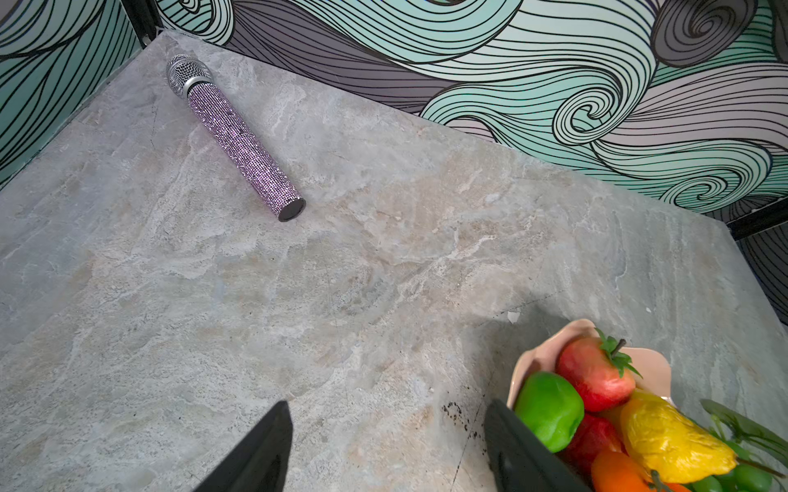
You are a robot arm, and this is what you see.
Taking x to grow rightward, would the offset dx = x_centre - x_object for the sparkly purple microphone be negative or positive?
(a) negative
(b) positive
b
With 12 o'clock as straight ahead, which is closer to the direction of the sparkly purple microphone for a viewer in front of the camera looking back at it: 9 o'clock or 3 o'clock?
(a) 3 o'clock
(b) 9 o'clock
a
